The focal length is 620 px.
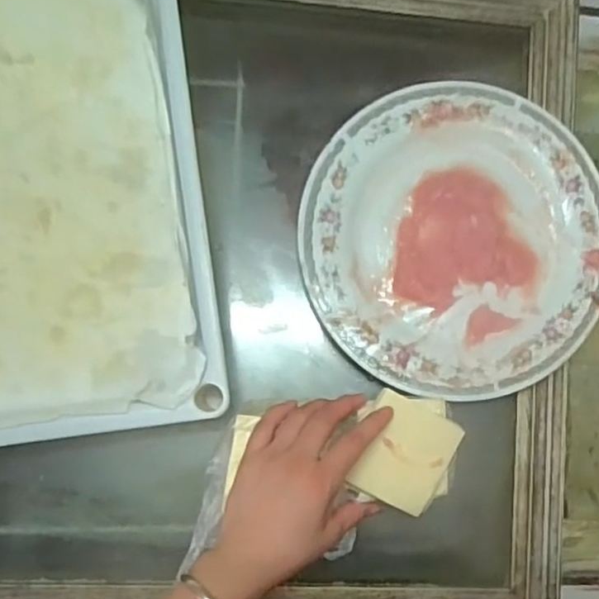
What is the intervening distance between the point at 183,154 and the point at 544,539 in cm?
41.6

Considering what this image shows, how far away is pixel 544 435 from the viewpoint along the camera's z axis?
1.605 ft

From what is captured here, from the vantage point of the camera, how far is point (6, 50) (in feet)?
1.762

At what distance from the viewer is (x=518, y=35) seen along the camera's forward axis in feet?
1.853

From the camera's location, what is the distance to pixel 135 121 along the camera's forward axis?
524 millimetres

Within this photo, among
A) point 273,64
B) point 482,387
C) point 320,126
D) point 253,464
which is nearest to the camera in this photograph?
point 253,464

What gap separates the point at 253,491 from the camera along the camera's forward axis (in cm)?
41.2

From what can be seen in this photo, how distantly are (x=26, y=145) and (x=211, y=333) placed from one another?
7.75 inches

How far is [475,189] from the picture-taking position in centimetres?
50.9

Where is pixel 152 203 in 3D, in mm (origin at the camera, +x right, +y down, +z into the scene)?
(-107, -67, 512)

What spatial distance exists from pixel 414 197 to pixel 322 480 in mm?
247

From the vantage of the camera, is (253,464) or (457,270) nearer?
(253,464)

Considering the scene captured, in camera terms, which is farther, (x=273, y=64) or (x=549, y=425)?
(x=273, y=64)

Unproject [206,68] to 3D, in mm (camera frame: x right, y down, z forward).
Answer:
(-79, -204, 638)

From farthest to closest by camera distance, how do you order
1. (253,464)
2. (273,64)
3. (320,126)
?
(273,64) > (320,126) > (253,464)

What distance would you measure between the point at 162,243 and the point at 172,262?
1.6cm

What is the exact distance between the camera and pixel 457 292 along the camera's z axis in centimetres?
50.7

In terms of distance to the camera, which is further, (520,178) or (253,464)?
(520,178)

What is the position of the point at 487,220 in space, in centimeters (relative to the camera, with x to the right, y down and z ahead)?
(15.3, -6.0, 50.1)

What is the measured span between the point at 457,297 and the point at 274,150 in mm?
190

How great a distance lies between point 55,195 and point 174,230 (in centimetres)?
9.2

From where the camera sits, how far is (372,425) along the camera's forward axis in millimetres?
430

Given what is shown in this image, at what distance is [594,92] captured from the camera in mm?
581
